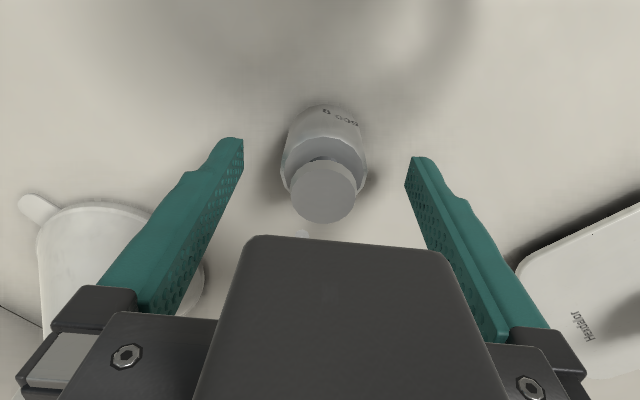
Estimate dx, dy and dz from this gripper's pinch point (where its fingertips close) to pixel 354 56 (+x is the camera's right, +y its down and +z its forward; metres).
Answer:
(0.014, -0.053, 0.002)

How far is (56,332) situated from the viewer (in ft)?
0.22

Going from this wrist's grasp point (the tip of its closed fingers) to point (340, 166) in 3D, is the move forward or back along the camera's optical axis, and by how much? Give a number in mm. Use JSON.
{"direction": "back", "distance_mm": 31}

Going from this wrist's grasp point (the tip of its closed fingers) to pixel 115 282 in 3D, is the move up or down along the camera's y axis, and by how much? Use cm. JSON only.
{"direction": "down", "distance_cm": 3.8}

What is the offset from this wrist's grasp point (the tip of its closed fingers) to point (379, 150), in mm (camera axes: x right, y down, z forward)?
(31, -10, 29)

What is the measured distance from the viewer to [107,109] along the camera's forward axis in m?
0.19

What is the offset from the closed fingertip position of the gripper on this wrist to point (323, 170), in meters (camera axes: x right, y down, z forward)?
(-0.002, 0.007, -0.035)

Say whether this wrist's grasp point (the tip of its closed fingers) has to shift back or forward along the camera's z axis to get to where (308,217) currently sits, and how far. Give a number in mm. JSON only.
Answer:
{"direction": "back", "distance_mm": 22}

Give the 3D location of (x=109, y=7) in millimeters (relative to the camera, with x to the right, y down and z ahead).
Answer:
(-100, -91, 161)

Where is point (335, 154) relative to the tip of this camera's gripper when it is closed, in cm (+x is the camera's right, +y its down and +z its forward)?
(0.4, -0.2, -1.6)

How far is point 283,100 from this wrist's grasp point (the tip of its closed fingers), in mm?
44

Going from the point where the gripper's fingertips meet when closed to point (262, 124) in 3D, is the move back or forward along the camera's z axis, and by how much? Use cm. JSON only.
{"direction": "forward", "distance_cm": 2.2}

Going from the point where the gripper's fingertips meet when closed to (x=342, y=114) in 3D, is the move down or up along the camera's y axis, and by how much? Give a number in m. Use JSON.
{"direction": "up", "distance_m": 0.025}

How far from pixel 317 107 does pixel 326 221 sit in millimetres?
66

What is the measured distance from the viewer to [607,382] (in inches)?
12.51

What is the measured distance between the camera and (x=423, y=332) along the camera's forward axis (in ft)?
0.13

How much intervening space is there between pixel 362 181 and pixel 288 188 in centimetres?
3.5

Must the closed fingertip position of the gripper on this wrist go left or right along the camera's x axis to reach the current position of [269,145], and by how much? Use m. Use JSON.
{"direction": "left", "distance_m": 0.032}

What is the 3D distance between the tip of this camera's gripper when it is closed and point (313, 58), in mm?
53
